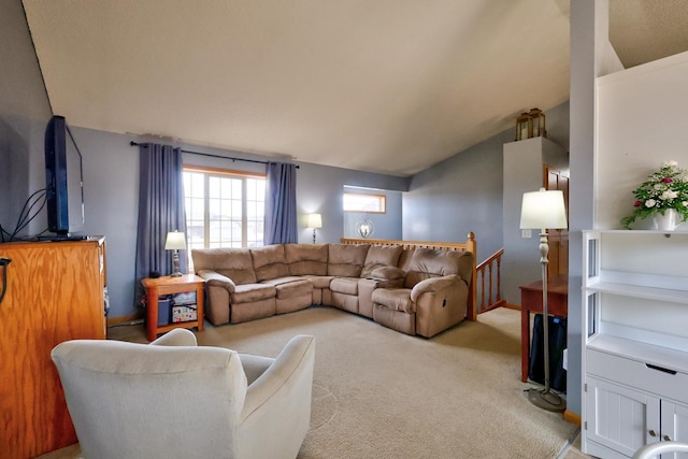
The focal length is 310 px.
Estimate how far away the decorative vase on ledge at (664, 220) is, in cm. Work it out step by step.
Endpoints: (653, 217), (678, 217)
Actual size ≈ 12.7 cm
Size in the image = 678 - 653 = 25 px
Depth = focal length * actual size / size in the image = 310 * 12.7 / 25 = 157.5 cm
